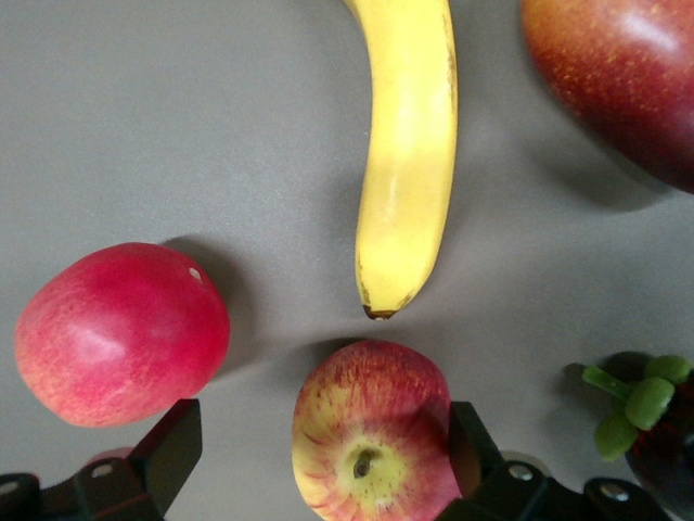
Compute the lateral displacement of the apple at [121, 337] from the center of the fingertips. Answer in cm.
7 centimetres left.

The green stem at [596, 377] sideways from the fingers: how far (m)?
For the green stem at [596, 377]: 0.12 metres right.

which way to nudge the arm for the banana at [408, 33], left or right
Right, as far as I can tell.

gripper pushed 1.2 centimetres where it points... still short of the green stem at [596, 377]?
yep

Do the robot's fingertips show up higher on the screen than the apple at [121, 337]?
Nope.

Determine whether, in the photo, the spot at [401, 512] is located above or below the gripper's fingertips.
The spot at [401, 512] appears below the gripper's fingertips in the photo.

